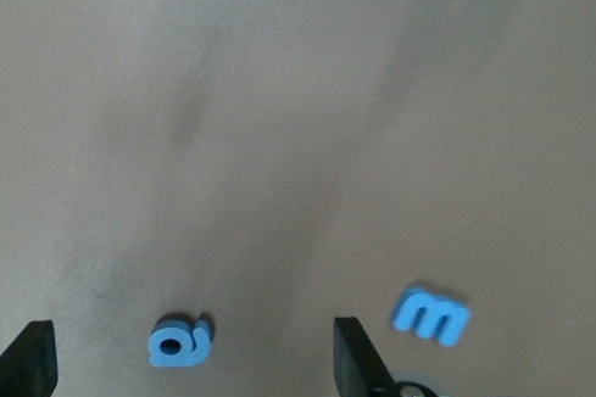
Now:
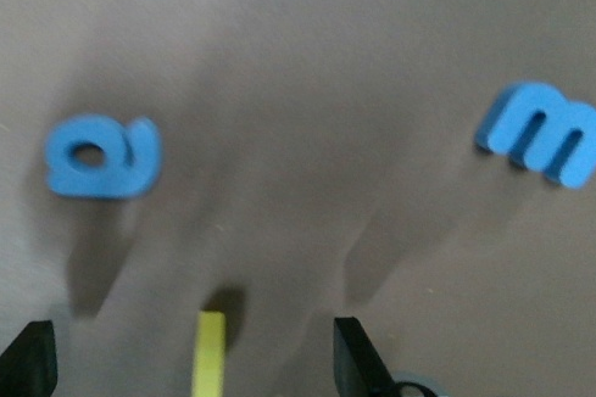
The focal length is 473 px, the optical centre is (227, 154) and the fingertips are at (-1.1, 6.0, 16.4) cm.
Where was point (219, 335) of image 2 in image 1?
out of view
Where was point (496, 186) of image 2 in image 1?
[404, 348]
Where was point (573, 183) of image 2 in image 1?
[448, 344]
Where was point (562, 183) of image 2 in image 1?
[442, 344]
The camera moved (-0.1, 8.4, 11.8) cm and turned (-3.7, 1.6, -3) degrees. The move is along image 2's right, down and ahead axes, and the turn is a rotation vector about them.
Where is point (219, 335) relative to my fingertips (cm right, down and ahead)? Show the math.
Same point in image 1: out of view, so can't triangulate
Estimated depth ≈ 14.7 cm
Right of the camera = (x - centre x) · depth / focal length = (219 - 227) · 14.7 / 473 = -0.2 cm
Down from the camera = (y - centre y) · depth / focal length = (335 - 154) · 14.7 / 473 = 5.6 cm
From the fingertips = (right, down, depth) - fingertips = (-0.2, 5.6, 14.7) - (-1.1, 6.0, 16.4) = (0.9, -0.4, -1.7) cm
Is that point where the fingertips would close? yes
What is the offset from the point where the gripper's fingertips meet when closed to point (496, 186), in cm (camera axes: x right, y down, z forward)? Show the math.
Same point in image 1: (404, 348)
Lens distortion: small
Corrected for the turn = (404, 348) rotated by (3.7, -1.6, 3) degrees = (376, 320)
Shift in y = 320 - 186 = 134 px
Pixels from centre = 320 - 154 = 166 px
Depth = (focal length · move down - pixels from centre · move ahead) / shift = (473 · 8.4 - 166 · 11.8) / 134 = (3973.2 - 1958.8) / 134 = 2014.4 / 134 = 15.0 cm
Right of the camera = (x - centre x) · depth / focal length = (496 - 227) · 15.0 / 473 = 8.5 cm
Down from the camera = (y - centre y) · depth / focal length = (186 - 154) · 15.0 / 473 = 1.0 cm
From the fingertips = (right, down, depth) - fingertips = (8.5, 1.0, 15.0) - (-1.1, 6.0, 16.4) = (9.6, -5.0, -1.4) cm
Is that point where the fingertips would close? no
